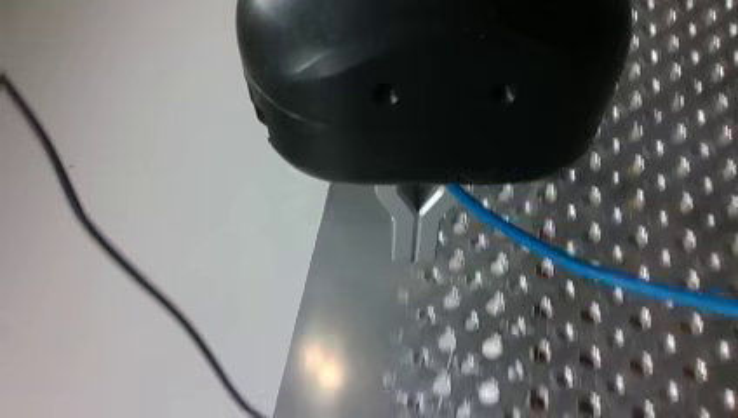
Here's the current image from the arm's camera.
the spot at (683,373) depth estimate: 8.5 in
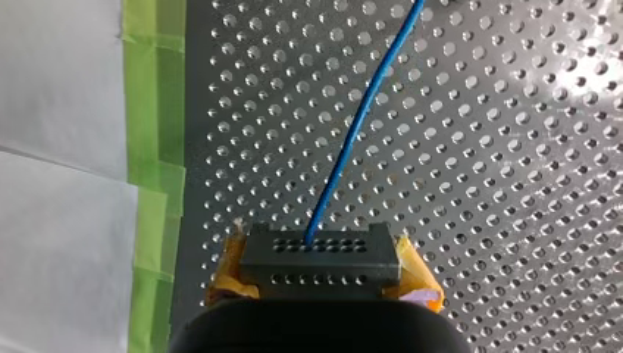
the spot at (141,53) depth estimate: 13.6 in
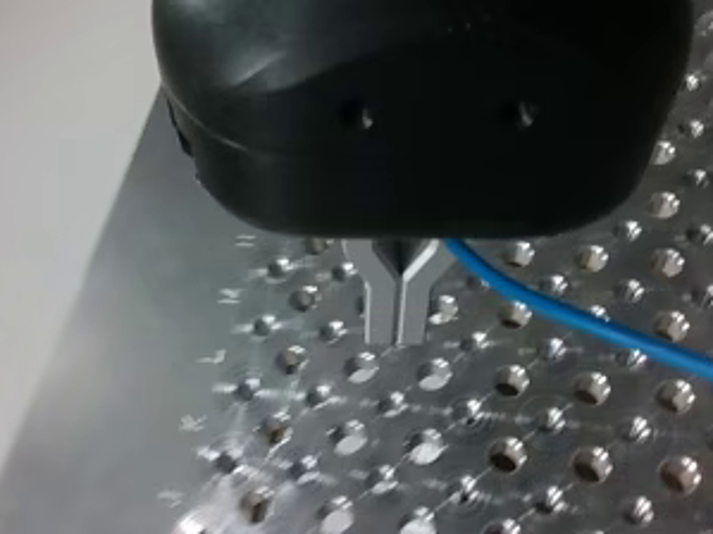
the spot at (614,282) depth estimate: 8.1 in
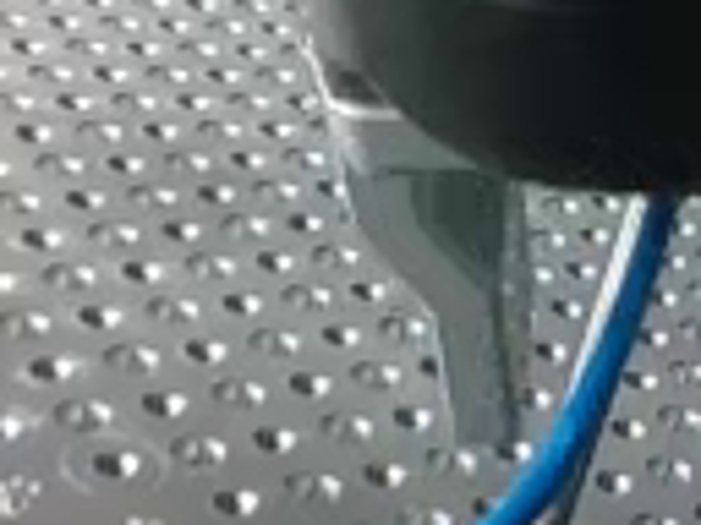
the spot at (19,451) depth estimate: 11.2 in
